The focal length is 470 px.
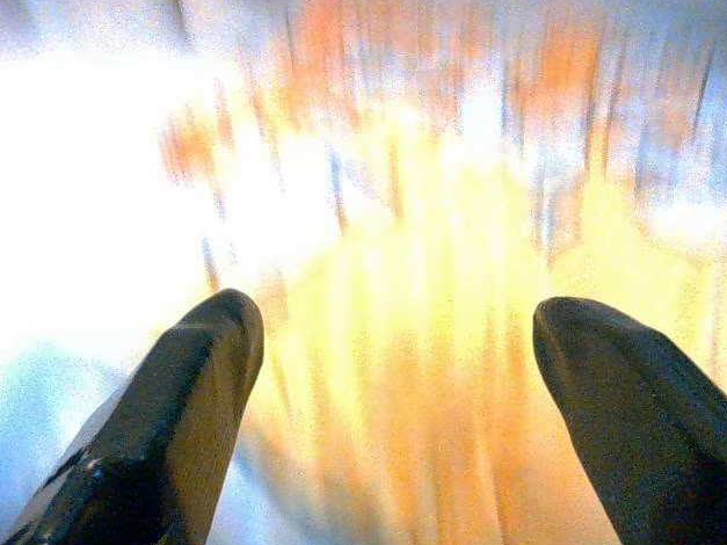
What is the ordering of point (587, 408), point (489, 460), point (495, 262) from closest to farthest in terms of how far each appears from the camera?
point (587, 408) → point (489, 460) → point (495, 262)

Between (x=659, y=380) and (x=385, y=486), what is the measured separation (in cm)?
17.6

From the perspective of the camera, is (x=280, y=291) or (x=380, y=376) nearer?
(x=380, y=376)

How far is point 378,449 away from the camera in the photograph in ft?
0.735

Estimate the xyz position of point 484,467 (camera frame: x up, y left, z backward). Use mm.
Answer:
(-88, -54, -212)

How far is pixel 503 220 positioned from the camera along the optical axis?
267 mm

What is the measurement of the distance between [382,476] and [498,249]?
0.424 ft

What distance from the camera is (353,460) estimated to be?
0.224 meters

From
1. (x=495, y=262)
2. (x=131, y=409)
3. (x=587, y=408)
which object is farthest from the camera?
(x=495, y=262)

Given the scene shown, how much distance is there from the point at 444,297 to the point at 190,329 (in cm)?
17.8

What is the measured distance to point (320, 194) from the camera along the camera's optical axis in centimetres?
31.2

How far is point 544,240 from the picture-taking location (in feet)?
0.866

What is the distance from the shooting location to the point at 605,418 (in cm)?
8.0

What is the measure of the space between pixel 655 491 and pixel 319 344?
192mm

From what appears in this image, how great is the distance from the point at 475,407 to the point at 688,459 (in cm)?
16.6

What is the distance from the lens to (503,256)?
25.0 centimetres

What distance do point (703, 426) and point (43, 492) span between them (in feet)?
0.278

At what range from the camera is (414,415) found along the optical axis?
8.92 inches

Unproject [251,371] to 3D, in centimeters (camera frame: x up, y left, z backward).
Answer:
(-2.1, 2.4, -10.0)

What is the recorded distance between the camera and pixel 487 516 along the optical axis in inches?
8.16

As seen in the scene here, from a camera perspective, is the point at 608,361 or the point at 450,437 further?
the point at 450,437

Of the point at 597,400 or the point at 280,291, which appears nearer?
the point at 597,400

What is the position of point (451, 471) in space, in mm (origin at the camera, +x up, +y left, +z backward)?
(-91, -40, -216)
